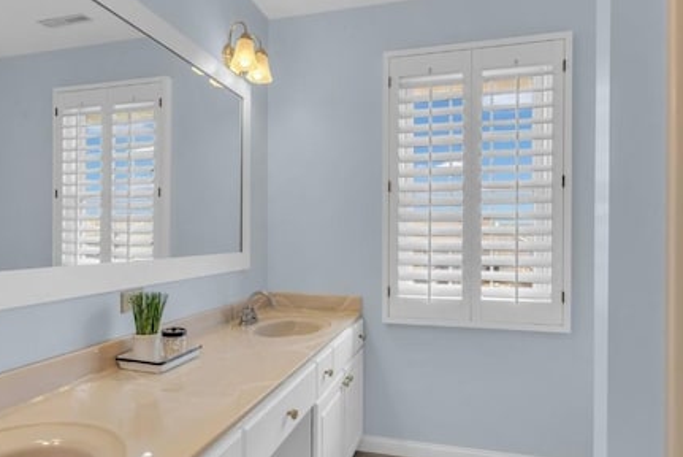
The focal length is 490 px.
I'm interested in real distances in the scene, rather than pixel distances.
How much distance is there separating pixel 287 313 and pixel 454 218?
1.06m

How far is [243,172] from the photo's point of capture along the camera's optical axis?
8.64ft

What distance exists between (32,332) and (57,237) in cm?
28

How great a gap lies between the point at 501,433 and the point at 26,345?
2350 mm

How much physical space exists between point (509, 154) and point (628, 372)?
1.57 metres

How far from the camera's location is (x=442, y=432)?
2730mm

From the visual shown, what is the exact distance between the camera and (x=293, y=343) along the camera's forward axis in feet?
6.42

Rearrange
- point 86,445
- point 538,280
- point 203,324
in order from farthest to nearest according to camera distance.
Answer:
point 538,280 > point 203,324 > point 86,445

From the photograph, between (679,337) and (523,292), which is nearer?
(679,337)

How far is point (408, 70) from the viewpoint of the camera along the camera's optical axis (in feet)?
9.05

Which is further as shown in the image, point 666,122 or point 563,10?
point 563,10

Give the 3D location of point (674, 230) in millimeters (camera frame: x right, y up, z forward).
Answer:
(744, -6, 1159)

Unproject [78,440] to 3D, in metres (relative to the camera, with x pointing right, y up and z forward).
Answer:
(-0.56, -0.45, 0.99)

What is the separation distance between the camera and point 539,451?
2.62 m

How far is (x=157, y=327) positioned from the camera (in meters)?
1.57

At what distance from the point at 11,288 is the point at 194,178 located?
101 centimetres

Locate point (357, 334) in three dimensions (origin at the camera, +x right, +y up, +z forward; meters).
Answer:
(0.08, -0.57, 2.67)

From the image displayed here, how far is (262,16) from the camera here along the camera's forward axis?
9.38 ft

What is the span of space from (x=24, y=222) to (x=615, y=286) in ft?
5.02

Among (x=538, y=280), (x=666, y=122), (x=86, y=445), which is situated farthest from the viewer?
(x=538, y=280)

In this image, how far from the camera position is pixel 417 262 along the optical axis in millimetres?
2717

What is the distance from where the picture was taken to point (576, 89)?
101 inches
